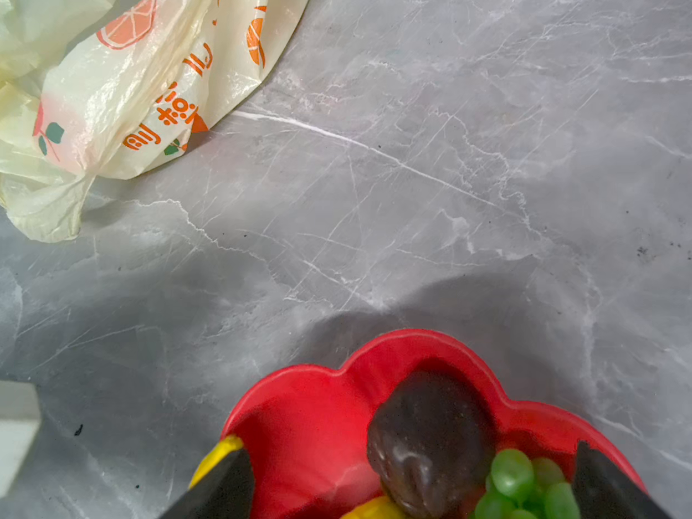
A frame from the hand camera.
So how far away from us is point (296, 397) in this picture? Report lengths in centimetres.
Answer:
Approximately 21.5cm
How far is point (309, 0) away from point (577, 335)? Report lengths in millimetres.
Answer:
Approximately 357mm
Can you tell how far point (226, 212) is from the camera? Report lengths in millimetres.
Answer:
Approximately 335mm
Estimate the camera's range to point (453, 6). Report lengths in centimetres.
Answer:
Approximately 28.9cm
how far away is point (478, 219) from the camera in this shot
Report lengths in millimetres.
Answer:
Approximately 236mm
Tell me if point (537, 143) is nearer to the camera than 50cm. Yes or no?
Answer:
Yes
